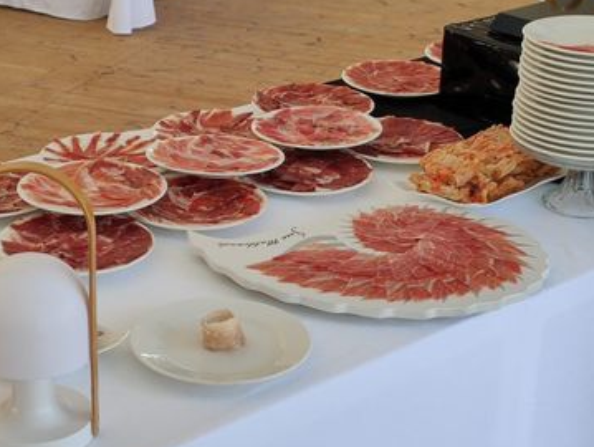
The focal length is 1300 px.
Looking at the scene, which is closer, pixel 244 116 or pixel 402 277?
pixel 402 277

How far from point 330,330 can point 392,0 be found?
3819 mm

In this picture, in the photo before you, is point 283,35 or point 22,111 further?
point 283,35

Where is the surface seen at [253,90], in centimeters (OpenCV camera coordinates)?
(-13, -39, 388)

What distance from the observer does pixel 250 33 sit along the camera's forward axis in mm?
4442

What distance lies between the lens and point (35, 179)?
4.88ft

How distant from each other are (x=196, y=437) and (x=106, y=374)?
13 centimetres

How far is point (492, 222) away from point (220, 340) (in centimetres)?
43

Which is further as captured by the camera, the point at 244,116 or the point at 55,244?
the point at 244,116

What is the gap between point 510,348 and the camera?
1.30 m

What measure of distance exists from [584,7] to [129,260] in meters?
0.80

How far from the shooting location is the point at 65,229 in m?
1.41

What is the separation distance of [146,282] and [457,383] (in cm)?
33

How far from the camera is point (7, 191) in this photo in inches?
58.8

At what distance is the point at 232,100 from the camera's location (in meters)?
3.76

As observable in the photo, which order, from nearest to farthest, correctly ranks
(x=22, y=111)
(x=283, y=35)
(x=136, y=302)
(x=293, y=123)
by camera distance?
(x=136, y=302)
(x=293, y=123)
(x=22, y=111)
(x=283, y=35)

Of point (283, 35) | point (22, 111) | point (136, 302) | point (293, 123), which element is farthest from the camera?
point (283, 35)

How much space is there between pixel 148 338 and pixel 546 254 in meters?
0.46

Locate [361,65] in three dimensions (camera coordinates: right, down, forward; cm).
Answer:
(10, -24, 202)

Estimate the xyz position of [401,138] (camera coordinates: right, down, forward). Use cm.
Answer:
(14, -11, 172)

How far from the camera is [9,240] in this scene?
137 centimetres

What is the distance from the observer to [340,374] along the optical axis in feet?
3.77

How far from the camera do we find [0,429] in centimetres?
101
